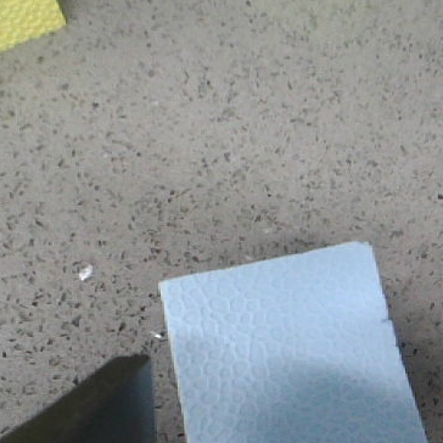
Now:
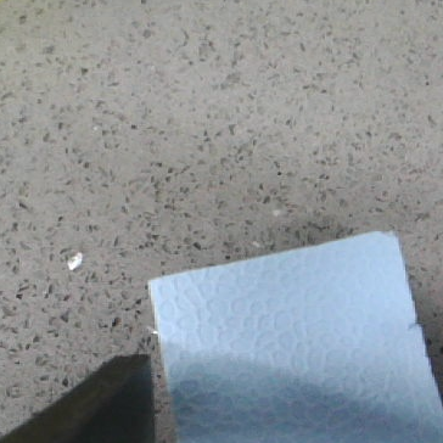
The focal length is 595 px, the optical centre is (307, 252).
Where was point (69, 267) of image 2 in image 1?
[81, 277]
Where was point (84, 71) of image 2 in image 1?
[95, 105]
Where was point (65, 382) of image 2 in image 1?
[75, 381]
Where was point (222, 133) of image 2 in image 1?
[218, 160]
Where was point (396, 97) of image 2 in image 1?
[372, 130]
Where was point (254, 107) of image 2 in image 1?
[247, 138]
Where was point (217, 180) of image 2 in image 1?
[213, 201]
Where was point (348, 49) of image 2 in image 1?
[330, 88]
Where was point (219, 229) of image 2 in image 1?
[215, 244]
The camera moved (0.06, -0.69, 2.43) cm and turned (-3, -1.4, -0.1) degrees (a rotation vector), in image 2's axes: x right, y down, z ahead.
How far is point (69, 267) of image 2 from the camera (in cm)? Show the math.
Match in image 1: (81, 277)
Lens distortion: small
With the camera's turn undone = (81, 277) rotated by (3, 1.4, 0.1) degrees = (98, 245)
Parallax in x = 98 - 69 = 29 px
Pixels from centre = 98 - 307 = -209 px
Depth = (focal length * move right - pixels from centre * move ahead) / parallax = (595 * 0.06 - (-209) * 2.43) / 29 = (35.7 - (-507.87)) / 29 = 543.57 / 29 = 18.7 cm
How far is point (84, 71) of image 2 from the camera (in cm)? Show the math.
Match in image 1: (95, 105)
Lens distortion: small
With the camera's turn undone = (95, 105) rotated by (3, 1.4, 0.1) degrees = (109, 73)
Parallax in x = 109 - 84 = 25 px
Pixels from centre = 109 - 307 = -198 px
Depth = (focal length * move right - pixels from centre * move ahead) / parallax = (595 * 0.06 - (-198) * 2.43) / 25 = (35.7 - (-481.14)) / 25 = 516.84 / 25 = 20.7 cm
